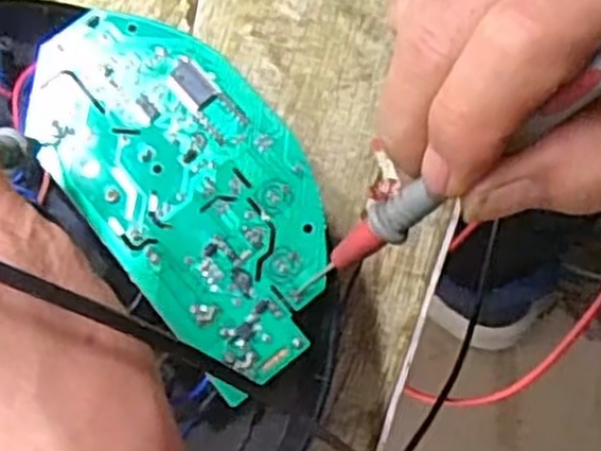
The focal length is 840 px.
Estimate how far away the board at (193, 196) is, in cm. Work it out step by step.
Edge pixels: (58, 31), (307, 350)
True span ≈ 14.0 cm
Span in pixels = √((307 − 58)² + (350 − 31)²) = 405 px
Distance = focal length × true span ÷ span in pixels = 840 × 14.0 ÷ 405 = 29.0 cm
